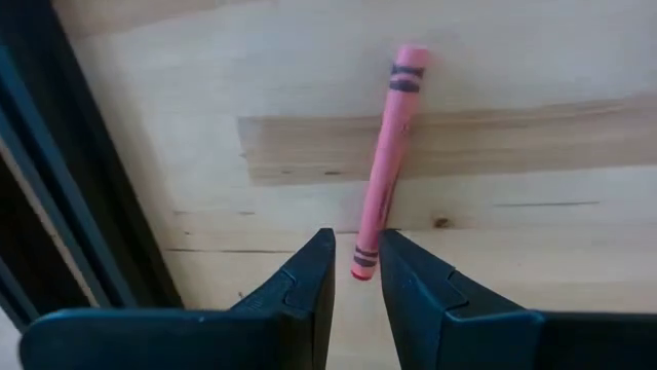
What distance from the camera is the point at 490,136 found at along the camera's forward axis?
97mm

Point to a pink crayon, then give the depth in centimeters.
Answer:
(389, 154), 10.1 centimeters

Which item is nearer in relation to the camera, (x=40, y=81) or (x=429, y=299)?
(x=429, y=299)

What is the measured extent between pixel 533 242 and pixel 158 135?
0.133 m

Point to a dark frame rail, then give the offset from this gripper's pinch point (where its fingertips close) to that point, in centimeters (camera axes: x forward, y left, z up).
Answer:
(72, 185), offset (0.2, 9.8, 2.0)

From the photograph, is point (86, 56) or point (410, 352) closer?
point (410, 352)

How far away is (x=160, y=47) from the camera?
0.337ft

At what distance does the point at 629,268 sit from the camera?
10.8 centimetres

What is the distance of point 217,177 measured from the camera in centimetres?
12.0

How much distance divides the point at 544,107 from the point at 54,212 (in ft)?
0.535

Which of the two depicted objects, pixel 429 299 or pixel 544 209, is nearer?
pixel 429 299

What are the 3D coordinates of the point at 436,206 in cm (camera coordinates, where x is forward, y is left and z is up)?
(11.0, -3.5, -0.6)

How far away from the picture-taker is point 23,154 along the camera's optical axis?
108 millimetres

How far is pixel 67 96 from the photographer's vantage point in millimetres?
107

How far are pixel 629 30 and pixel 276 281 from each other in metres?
0.102

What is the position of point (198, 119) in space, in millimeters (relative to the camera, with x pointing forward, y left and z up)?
(111, 44, 23)

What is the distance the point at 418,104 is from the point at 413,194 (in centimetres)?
3.0

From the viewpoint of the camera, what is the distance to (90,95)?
0.114 m

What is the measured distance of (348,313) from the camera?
13.9 centimetres
